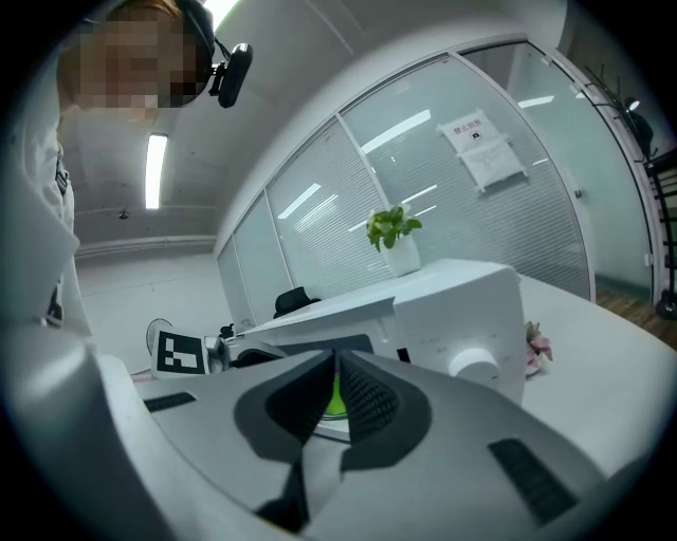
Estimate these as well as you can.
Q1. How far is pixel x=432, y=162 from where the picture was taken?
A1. 0.77 meters.

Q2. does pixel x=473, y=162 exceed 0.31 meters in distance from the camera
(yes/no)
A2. Yes.

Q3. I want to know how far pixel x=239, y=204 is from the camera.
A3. 1.98 meters.

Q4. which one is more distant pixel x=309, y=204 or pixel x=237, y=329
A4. Pixel x=237, y=329.

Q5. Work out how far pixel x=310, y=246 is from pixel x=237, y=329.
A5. 2.55 meters.

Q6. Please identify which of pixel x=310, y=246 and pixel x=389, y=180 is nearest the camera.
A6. Pixel x=389, y=180.

